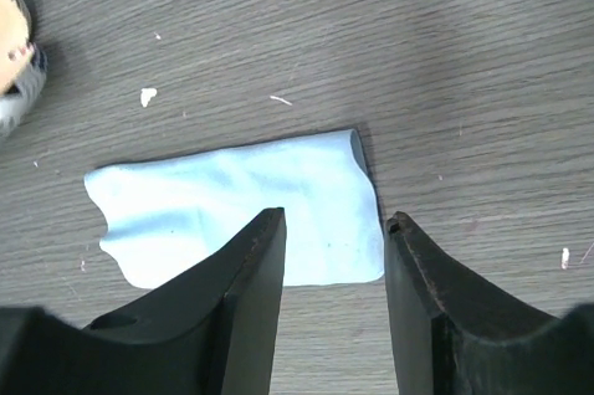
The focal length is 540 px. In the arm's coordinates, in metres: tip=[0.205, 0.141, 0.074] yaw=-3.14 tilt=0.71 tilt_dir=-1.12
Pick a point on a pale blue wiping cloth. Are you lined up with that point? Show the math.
Pale blue wiping cloth: pixel (178, 204)
Spot straight below the gripper: (391, 165)
Error right in the picture ≈ -0.098 m
Error up in the picture ≈ -0.027 m
Picture right, in the arm's axes = (cos(yaw), sin(yaw)) = (cos(-3.14), sin(-3.14)) = (-1.000, -0.002)
Picture up, in the arm's axes = (-sin(yaw), cos(yaw)) = (0.002, -1.000)
Move = error right × picture right + error up × picture up = -0.098 × (-1.000, -0.002) + (-0.027) × (0.002, -1.000) = (0.098, 0.027) m
Goal = tip + move = (0.205, 0.141) + (0.098, 0.027) = (0.303, 0.168) m
Length of the move = √(0.098² + 0.027²) = 0.102 m
Lined up (within 0.02 m)? 0.102 ≥ 0.02, so no
